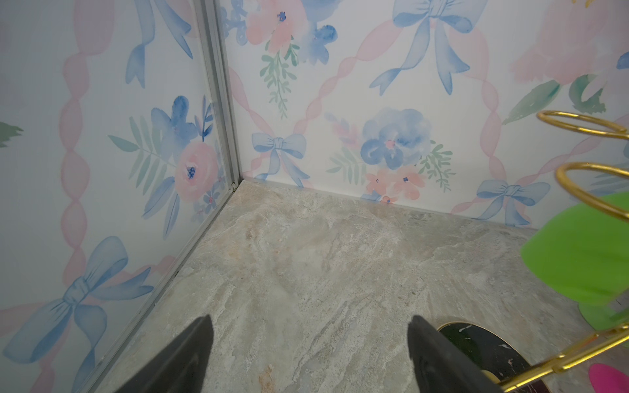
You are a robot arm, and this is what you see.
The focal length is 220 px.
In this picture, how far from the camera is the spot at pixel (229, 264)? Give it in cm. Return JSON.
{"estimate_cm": 40.5}
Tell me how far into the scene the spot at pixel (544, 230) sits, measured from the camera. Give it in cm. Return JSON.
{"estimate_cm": 26.4}
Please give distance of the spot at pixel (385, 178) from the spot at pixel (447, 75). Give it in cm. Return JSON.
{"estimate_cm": 23.3}
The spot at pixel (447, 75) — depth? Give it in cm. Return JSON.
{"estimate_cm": 41.8}
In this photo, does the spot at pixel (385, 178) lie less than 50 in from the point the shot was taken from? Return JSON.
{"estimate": true}
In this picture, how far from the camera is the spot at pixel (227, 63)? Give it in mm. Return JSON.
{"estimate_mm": 471}
